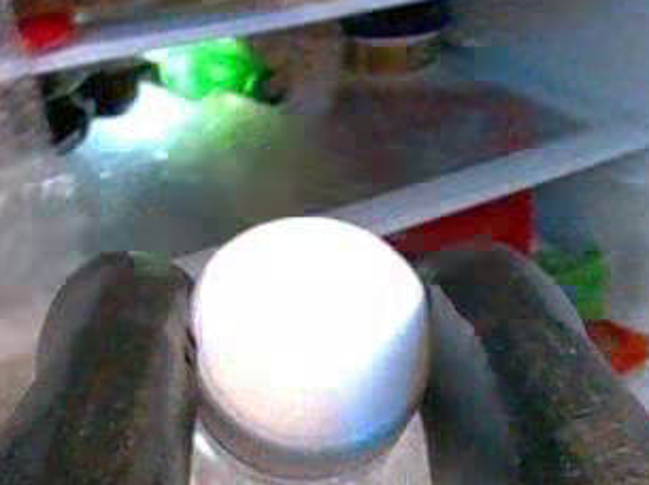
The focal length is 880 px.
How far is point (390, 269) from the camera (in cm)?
9.3
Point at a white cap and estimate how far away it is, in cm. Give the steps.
Location: (309, 309)
Edge pixels: (309, 220), (309, 475)
Span in the image = 475 - 220 = 255 px
Real span ≈ 2.7 cm
Distance = focal length · real span / span in the image = 880 · 2.7 / 255 = 9.3 cm
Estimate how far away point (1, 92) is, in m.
0.300
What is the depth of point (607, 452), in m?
0.063
